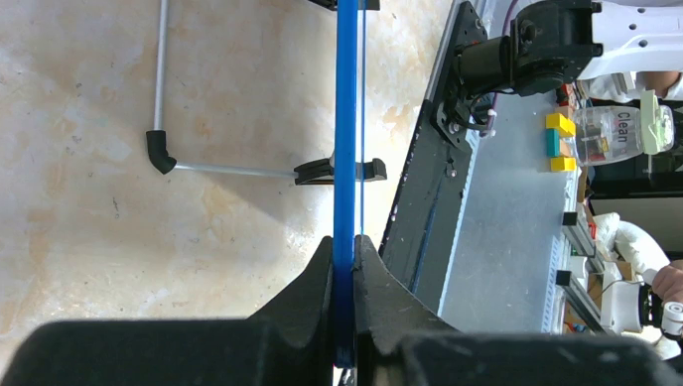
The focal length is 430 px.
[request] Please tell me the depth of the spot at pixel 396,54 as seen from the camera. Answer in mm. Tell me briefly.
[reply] The z-distance from the camera to the spot at pixel 396,54 is 449mm.
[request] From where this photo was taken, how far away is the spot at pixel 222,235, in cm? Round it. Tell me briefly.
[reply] The spot at pixel 222,235 is at a depth of 29cm.
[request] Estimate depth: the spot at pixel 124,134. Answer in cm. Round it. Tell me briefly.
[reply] Seen from the camera, the spot at pixel 124,134 lies at a depth of 24cm.
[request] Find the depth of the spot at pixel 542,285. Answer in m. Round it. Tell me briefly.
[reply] The spot at pixel 542,285 appears at a camera distance of 0.75m.
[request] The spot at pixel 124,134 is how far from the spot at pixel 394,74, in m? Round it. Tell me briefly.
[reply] The distance from the spot at pixel 394,74 to the spot at pixel 124,134 is 0.28m.
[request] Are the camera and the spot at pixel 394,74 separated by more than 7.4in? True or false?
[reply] true
